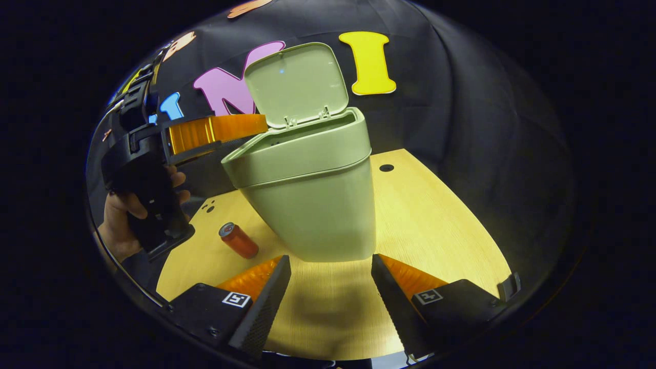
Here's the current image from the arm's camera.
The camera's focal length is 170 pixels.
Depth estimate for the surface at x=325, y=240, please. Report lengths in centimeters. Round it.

26 centimeters

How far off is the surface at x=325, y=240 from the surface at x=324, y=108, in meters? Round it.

0.28 meters

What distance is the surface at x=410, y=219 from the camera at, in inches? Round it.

14 inches

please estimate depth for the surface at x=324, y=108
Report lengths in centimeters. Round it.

29 centimeters

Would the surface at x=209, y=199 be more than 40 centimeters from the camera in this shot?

yep

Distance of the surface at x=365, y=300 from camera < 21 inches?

yep

